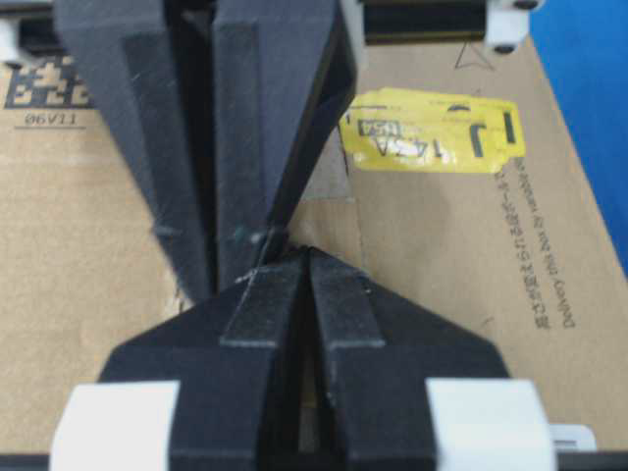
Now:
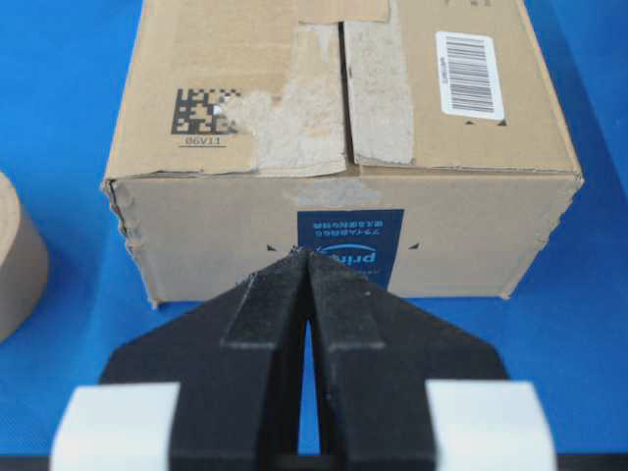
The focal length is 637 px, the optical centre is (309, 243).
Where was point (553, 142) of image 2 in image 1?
out of view
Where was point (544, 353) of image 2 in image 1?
out of view
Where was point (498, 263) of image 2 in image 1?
out of view
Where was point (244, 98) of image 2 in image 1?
out of view
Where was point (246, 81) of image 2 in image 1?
out of view
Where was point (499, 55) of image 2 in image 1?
out of view
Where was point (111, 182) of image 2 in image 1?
out of view
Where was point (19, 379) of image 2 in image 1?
out of view
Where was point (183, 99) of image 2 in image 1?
out of view
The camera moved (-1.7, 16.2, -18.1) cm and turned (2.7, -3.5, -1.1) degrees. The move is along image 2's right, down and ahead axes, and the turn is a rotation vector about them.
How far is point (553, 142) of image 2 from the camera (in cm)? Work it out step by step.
In image 1: out of view, so can't triangulate
Depth ≈ 28.1 cm
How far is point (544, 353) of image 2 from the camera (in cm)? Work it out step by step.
In image 1: out of view, so can't triangulate
Depth ≈ 33.5 cm
